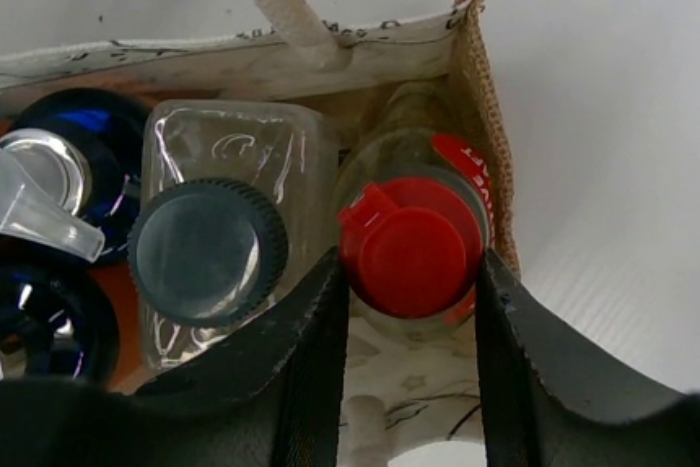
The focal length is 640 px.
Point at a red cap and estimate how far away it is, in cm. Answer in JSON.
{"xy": [412, 240], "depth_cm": 12.5}
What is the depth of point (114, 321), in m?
0.199
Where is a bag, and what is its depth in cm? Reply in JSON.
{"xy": [339, 69], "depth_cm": 18.8}
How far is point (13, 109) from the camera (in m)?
0.199
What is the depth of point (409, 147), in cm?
17.4
